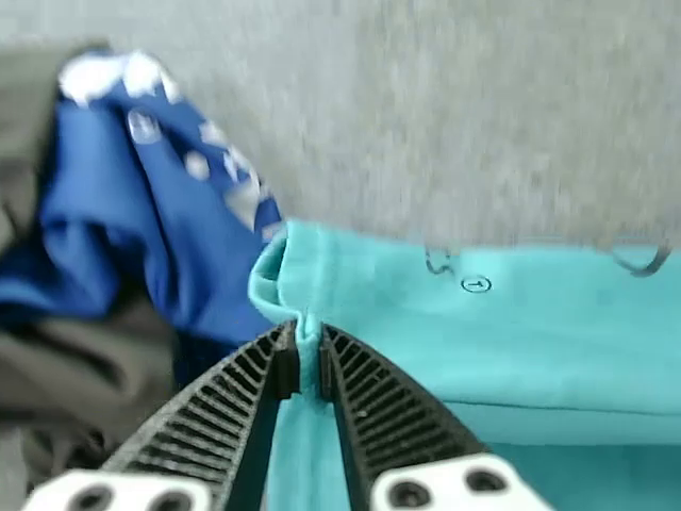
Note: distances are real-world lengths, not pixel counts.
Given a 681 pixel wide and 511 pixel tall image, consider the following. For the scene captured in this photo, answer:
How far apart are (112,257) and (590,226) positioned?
8.04 inches

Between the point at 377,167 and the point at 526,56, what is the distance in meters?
0.10

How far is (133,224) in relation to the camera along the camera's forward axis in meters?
0.18

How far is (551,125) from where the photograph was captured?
23.7 centimetres

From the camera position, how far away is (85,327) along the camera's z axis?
0.556 ft

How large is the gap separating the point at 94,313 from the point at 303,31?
0.18 meters

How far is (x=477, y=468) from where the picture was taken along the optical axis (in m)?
0.08

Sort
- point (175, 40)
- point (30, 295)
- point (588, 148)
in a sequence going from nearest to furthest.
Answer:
point (30, 295) → point (588, 148) → point (175, 40)

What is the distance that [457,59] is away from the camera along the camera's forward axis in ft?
0.82

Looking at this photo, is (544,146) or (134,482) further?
(544,146)

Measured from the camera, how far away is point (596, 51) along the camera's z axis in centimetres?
24.7

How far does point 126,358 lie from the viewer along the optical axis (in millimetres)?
159

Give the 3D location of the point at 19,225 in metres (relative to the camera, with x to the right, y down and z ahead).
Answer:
(-0.113, -0.010, 0.177)

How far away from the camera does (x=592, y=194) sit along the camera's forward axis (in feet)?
0.74

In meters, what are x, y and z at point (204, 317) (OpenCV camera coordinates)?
(-0.050, 0.027, 0.194)

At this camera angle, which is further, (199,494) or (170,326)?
(170,326)

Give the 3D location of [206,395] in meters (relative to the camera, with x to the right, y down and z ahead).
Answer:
(-0.025, 0.029, 0.098)

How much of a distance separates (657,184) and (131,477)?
24.4 cm

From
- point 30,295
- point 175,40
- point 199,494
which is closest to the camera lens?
point 199,494

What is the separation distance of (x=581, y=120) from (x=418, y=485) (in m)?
0.22

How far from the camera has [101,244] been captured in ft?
0.59

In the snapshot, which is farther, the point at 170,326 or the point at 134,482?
the point at 170,326

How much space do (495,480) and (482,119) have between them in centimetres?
19.9
